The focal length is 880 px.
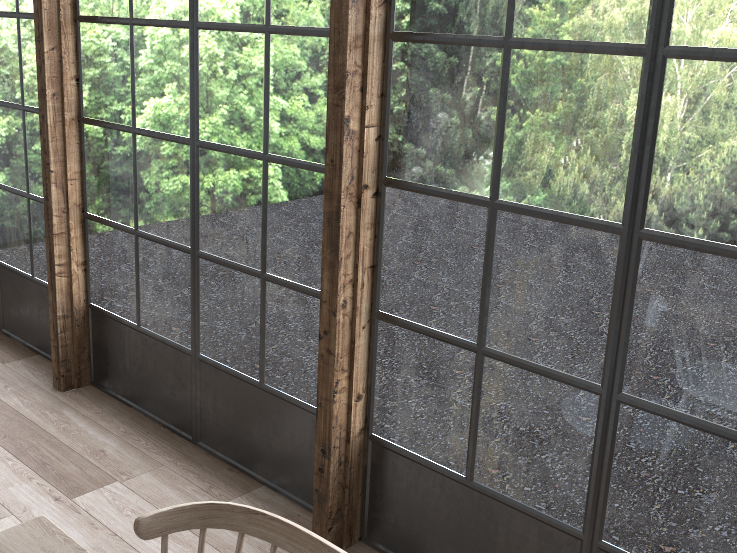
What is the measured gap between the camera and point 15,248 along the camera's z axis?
4.51 meters

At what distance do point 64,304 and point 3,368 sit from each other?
0.62 metres

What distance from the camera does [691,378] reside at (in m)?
2.17

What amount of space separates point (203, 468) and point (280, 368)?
0.62 meters

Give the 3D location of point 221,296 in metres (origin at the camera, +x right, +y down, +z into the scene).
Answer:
(-0.57, 0.08, 3.38)

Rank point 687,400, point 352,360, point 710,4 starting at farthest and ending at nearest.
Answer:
point 352,360, point 687,400, point 710,4

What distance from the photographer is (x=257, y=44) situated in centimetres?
299

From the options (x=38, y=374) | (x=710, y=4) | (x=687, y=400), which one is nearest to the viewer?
(x=710, y=4)

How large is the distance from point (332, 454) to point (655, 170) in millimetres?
1382

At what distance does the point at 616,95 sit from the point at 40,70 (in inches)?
102

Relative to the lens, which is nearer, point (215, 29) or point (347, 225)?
point (347, 225)

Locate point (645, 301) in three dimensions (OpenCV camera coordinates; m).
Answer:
(0.68, 0.06, 2.21)

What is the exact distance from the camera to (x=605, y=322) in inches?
90.4

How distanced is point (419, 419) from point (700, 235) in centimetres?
108

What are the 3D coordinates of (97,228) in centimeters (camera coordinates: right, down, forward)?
(-122, -22, 391)

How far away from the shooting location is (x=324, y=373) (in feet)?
9.30

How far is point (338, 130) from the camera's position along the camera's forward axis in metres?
2.60

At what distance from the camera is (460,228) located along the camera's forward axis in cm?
255

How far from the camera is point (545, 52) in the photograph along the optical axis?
2.27 metres

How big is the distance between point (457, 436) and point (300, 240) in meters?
0.85

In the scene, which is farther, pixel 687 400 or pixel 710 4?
pixel 687 400

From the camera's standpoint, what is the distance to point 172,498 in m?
3.28

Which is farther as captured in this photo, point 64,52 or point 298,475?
point 64,52
